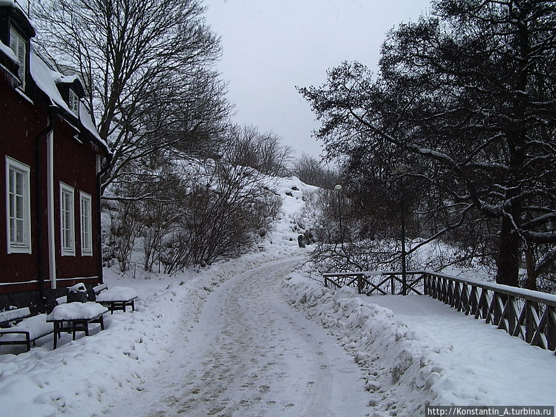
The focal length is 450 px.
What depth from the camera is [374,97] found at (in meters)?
14.1

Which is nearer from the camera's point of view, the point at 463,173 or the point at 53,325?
the point at 53,325

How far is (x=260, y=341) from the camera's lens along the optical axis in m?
8.96

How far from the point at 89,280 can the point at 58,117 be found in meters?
5.38

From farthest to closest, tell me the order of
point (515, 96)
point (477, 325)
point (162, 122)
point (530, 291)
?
point (162, 122)
point (515, 96)
point (477, 325)
point (530, 291)

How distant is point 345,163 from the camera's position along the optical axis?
14766mm

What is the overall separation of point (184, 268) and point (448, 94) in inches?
600

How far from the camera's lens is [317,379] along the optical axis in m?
6.45

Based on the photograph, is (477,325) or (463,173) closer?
(477,325)

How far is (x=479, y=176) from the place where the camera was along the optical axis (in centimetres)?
1258

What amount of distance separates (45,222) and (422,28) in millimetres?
11565

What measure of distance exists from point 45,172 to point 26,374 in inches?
242

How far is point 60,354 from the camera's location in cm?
655

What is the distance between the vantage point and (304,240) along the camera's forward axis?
4678 cm

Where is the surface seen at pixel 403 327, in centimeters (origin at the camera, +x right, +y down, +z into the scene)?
(217, 205, 778)

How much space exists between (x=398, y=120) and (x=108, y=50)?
41.1 ft

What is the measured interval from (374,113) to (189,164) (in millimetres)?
9284

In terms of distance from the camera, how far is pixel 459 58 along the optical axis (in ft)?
39.7

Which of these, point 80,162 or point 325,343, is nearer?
point 325,343

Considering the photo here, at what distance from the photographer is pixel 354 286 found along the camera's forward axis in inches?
656

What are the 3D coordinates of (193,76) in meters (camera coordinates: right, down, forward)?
(-3.63, -5.62, 19.23)

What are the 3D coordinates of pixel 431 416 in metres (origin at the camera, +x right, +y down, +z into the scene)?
(1.52, 2.06, 4.46)

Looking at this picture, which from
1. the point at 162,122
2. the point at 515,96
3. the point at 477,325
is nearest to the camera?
the point at 477,325
